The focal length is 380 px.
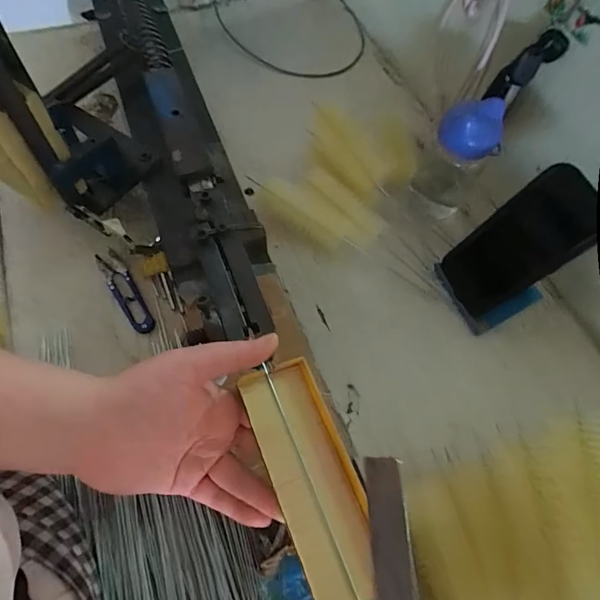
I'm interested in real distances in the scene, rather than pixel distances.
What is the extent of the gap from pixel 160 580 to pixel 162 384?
8.64 inches

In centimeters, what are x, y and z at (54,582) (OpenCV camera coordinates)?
(-16.6, 19.1, 25.9)

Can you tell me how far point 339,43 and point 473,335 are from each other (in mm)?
658

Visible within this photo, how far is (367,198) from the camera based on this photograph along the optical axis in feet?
1.49

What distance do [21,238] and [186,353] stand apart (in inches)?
14.66

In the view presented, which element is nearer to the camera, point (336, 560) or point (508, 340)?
point (336, 560)

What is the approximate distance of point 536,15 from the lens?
393mm

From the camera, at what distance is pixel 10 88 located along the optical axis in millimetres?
289

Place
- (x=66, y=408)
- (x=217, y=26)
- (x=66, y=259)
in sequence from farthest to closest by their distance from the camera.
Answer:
(x=217, y=26), (x=66, y=259), (x=66, y=408)

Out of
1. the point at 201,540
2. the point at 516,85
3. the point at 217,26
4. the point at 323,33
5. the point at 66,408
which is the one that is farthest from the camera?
the point at 323,33

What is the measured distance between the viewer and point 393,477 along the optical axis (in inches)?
5.91

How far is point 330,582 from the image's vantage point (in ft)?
0.66

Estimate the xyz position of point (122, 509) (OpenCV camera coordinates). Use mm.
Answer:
(-154, 183, 333)

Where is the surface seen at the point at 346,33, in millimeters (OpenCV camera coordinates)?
(91, -521, 751)

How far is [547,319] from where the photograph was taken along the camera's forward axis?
416 millimetres

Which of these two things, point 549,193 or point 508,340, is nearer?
point 549,193

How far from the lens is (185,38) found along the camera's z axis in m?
0.66

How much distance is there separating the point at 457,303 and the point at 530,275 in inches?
3.51

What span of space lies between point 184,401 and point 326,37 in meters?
0.80

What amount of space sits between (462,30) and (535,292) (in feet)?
1.13

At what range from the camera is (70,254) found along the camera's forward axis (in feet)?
1.49

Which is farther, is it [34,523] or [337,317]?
[337,317]

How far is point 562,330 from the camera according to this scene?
0.40 metres
